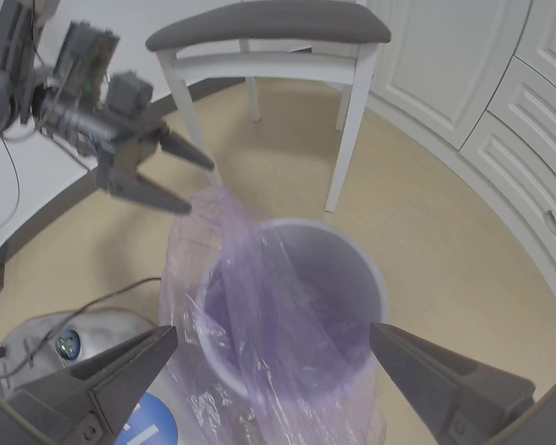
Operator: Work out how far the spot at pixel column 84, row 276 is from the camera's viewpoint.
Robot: The camera's distance to the spot at pixel column 84, row 276 comes out to 49.8 cm.
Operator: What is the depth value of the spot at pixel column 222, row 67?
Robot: The distance between the lens and the spot at pixel column 222, row 67 is 28.5 cm.
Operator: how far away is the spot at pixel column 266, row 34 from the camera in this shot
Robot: The distance from the camera to the spot at pixel column 266, row 34 is 21.9 cm.
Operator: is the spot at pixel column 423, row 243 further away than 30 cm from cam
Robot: yes
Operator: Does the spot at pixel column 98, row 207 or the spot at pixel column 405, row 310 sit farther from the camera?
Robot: Of the spot at pixel column 98, row 207 and the spot at pixel column 405, row 310, the one sitting further away is the spot at pixel column 98, row 207.
